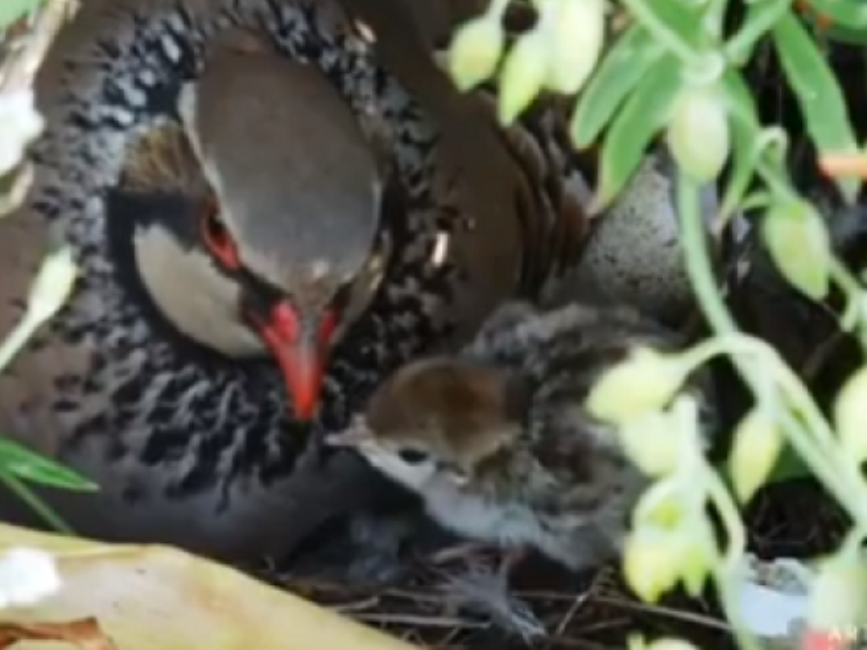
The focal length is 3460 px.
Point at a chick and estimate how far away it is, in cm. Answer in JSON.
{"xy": [518, 434], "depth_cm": 61.8}
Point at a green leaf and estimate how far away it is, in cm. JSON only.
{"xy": [815, 89], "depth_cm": 44.3}
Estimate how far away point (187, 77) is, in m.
0.65
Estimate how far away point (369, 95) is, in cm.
66.2
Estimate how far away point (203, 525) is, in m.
0.66
